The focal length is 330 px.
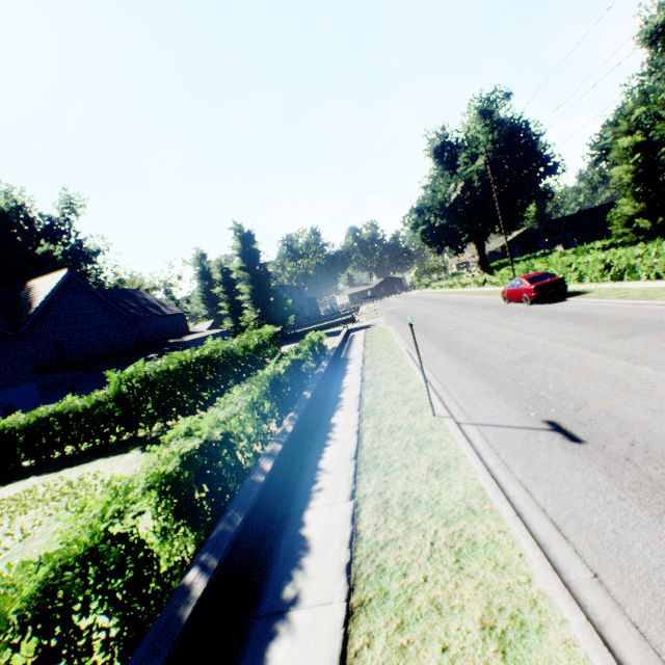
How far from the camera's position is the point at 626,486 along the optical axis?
4.19 meters

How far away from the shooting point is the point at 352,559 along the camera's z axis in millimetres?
4113

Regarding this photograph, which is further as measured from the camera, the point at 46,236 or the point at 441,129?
the point at 441,129

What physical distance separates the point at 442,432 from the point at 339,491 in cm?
244

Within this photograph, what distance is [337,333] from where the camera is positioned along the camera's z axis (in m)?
34.9

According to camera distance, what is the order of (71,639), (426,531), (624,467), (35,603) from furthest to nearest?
(624,467)
(426,531)
(71,639)
(35,603)

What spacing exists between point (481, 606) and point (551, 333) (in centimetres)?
1139

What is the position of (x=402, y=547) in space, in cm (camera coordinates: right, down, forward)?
(86, 263, 408)

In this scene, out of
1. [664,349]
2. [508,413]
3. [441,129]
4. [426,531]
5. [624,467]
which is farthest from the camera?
[441,129]

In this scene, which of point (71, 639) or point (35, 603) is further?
point (71, 639)

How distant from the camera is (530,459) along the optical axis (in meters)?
5.25

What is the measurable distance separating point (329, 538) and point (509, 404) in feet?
16.3

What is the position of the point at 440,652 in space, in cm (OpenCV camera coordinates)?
(92, 273, 284)

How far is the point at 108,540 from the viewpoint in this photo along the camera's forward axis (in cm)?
314

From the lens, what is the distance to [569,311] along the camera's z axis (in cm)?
1477

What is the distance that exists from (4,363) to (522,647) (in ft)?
99.1

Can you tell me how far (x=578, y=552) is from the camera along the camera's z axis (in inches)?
138

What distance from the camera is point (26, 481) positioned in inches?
472

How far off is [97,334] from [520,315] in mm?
31150

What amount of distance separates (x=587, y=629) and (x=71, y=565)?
4427mm

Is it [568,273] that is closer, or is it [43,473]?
[43,473]

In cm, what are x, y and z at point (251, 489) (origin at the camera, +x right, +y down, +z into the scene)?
(-123, 239, 506)

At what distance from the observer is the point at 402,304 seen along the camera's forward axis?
49719 millimetres
